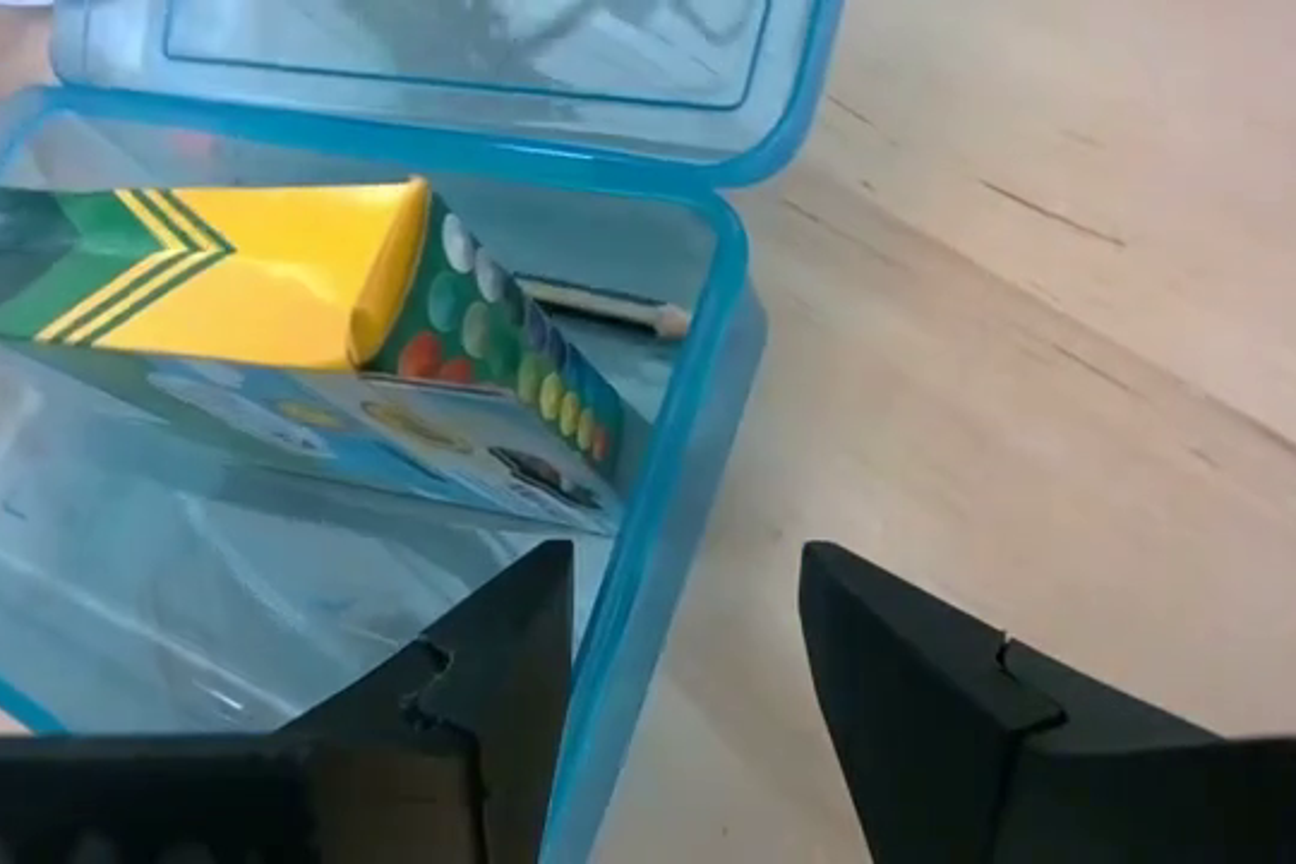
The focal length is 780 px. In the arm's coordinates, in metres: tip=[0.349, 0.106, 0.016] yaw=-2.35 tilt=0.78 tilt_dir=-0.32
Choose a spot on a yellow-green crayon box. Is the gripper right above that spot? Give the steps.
Yellow-green crayon box: pixel (306, 325)
Where the gripper would land: (754, 593)
Error right in the image ≈ -0.029 m
Error up in the image ≈ 0.022 m
Image right, in the arm's axes = (cos(yaw), sin(yaw)) = (cos(-2.35), sin(-2.35)) = (-0.703, -0.711)
Image up, in the arm's axes = (-sin(yaw), cos(yaw)) = (0.711, -0.703)
Move = error right · image right + error up · image up = -0.029 · (-0.703, -0.711) + 0.022 · (0.711, -0.703) = (0.036, 0.005) m
New position = tip + move = (0.349, 0.106) + (0.036, 0.005) = (0.385, 0.111) m
Length of the move = √(0.036² + 0.005²) = 0.036 m
Lined up (within 0.02 m)? 0.036 ≥ 0.02, so no
